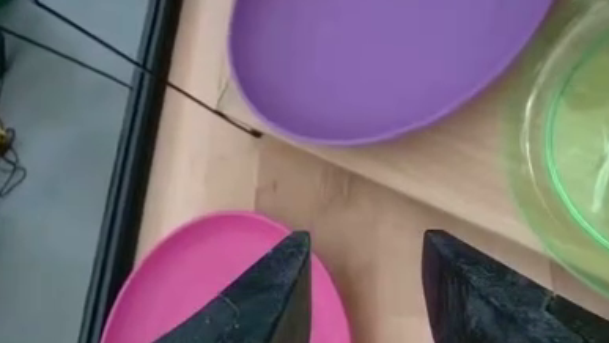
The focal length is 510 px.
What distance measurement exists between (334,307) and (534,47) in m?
0.17

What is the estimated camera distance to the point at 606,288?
19.4cm

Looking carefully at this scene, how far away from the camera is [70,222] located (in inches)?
75.79

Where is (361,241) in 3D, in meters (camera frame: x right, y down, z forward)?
(0.034, 0.042, 0.306)

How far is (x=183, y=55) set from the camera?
1.500 feet

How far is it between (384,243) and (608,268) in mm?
125

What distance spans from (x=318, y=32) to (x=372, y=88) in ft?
0.20

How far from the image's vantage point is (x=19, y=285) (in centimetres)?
197.0

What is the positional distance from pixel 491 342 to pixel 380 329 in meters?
0.22

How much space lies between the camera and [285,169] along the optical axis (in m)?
0.35

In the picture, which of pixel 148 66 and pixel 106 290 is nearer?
pixel 106 290

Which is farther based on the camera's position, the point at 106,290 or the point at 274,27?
the point at 106,290

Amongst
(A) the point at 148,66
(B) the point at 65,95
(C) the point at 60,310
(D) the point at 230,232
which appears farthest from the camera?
(B) the point at 65,95

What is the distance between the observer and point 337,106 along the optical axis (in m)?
0.28

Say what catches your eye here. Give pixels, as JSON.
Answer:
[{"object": "magenta plate", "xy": [184, 301]}]

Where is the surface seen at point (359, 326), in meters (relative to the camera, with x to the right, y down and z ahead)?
(0.031, 0.088, 0.287)

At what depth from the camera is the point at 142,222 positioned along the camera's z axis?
1.362 feet

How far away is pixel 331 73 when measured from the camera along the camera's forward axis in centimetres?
29.6
